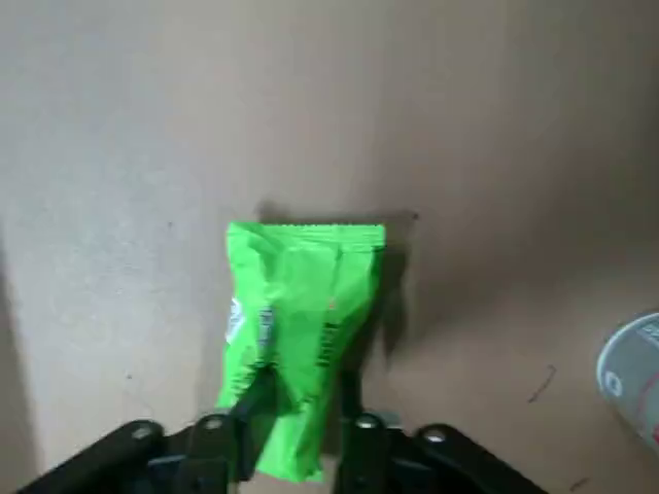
[request] Let me know the depth of the surface at [461, 87]. Measure in centimeters. Just the number.
[reply] 14.9
[request] I want the one farther from the camera, the surface at [343, 415] or the surface at [326, 138].
[reply] surface at [326, 138]
[request] How far apart are the surface at [326, 138] and the surface at [499, 349] in real space, point to point? Measure in centimeters. Just the number.
[reply] 11.8
[request] distance from camera to the surface at [499, 349]? Measure in centimeters. Just the number.
[reply] 17.6
[request] Checking: how far is the surface at [461, 87] from the surface at [492, 319]? Measure in centimeters. Just the number.
[reply] 9.6
[request] What's the straight distance from the surface at [446, 217] over to the surface at [343, 415]? Measure in centimeters. Just the number.
[reply] 8.8
[request] For this image, determine the depth of the surface at [446, 217]. Measure in centimeters. Just the number.
[reply] 16.2
[request] Judge whether the surface at [492, 319] lies more than 28 centimetres away from the camera.
[reply] no
